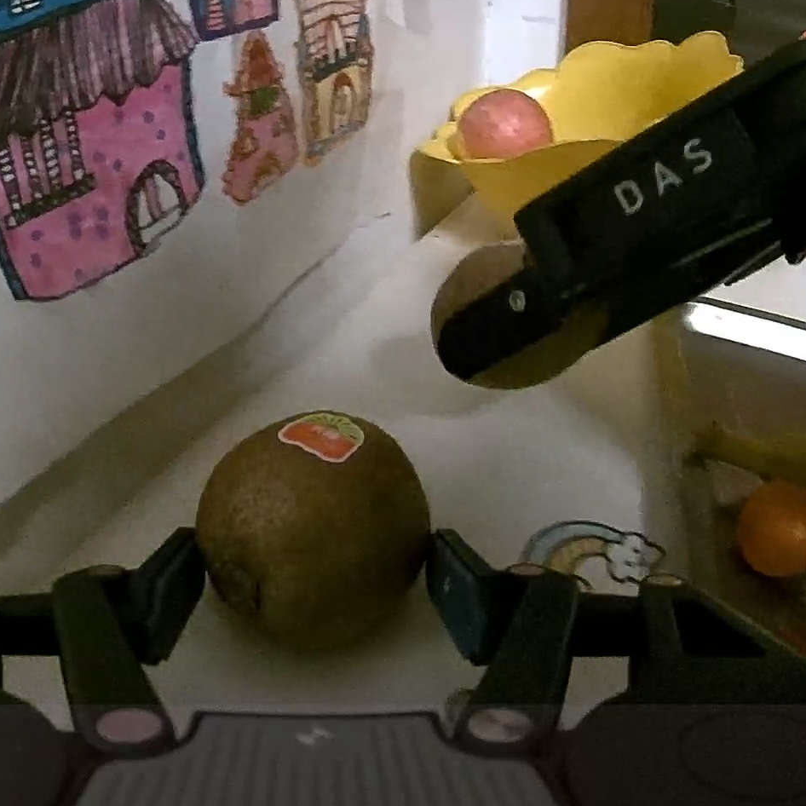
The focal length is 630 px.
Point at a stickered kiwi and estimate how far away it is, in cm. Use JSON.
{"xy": [313, 539], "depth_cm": 12.6}
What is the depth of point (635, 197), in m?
0.099
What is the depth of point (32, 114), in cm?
12.7
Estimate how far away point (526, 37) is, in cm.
46.4
